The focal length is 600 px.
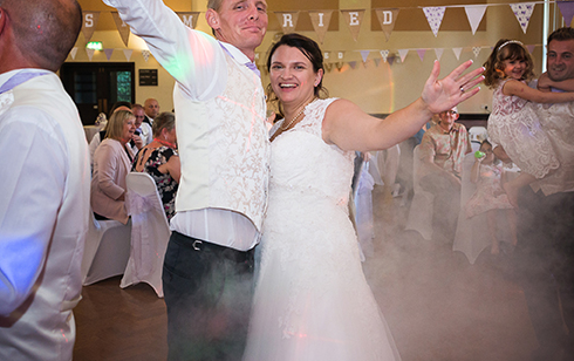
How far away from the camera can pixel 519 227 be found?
8.83 ft

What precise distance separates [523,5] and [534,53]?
444cm

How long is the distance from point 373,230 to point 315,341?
3724 millimetres

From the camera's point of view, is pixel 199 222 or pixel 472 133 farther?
pixel 472 133

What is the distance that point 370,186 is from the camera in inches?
218

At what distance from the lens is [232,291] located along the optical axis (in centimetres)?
163

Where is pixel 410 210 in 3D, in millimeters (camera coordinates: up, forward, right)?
(-277, 5599, 1149)

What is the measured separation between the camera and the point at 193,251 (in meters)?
1.58

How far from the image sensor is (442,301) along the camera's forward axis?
369cm

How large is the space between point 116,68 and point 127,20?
33.7ft

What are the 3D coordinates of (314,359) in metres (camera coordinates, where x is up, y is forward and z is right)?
(-0.52, 1.76, 0.08)

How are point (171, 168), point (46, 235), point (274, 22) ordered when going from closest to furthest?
point (46, 235) → point (171, 168) → point (274, 22)

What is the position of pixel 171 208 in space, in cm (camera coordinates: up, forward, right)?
(-17, 374, -72)

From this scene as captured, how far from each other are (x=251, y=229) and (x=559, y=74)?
163 centimetres

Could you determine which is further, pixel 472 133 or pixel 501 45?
pixel 472 133

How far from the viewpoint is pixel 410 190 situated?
5990mm

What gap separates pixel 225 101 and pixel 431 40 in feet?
32.4

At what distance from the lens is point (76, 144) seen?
1079mm

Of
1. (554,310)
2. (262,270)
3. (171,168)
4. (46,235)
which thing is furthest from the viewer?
(171,168)

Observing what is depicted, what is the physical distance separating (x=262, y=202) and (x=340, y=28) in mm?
9645

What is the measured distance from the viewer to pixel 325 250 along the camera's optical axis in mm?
1818

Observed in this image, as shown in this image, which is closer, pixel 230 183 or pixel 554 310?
pixel 230 183

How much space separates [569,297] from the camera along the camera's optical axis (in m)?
2.57
